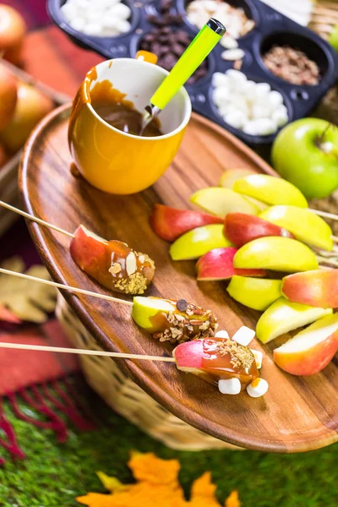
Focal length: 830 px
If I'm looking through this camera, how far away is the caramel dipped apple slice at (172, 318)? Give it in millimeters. 639 mm
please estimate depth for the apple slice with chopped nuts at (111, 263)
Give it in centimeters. 65.5 cm
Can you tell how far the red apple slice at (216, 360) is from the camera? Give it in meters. 0.622 m
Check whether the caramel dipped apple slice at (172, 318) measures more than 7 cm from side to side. no
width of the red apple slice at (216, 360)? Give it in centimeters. 3.3 cm
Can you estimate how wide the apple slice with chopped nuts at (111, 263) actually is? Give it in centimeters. 3.7 cm
